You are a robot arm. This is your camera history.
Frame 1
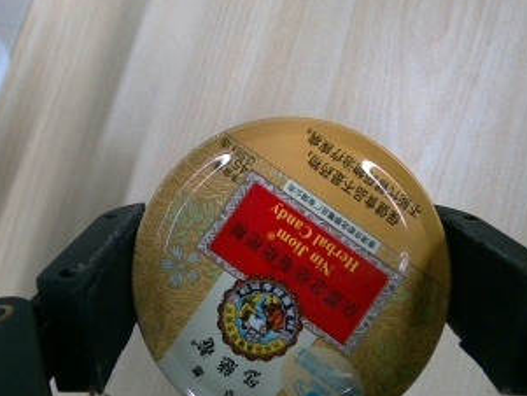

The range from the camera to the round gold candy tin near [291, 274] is 7.8 cm.
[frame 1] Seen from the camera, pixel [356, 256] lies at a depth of 7.8 cm.
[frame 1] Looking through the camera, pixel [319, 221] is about 7.9 cm away.
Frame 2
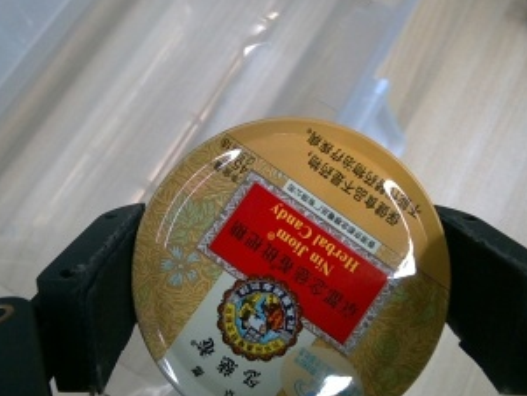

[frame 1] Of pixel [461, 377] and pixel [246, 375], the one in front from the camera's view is pixel [246, 375].
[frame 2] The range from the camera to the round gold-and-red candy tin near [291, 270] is 7.9 cm.
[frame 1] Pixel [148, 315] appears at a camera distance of 7.9 cm.
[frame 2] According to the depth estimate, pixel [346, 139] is 8.2 cm from the camera.
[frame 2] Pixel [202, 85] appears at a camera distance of 26.8 cm.
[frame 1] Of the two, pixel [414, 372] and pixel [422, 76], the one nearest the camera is pixel [414, 372].
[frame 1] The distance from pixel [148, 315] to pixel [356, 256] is 4.5 cm.
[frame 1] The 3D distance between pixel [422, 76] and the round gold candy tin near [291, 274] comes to 12.0 cm.
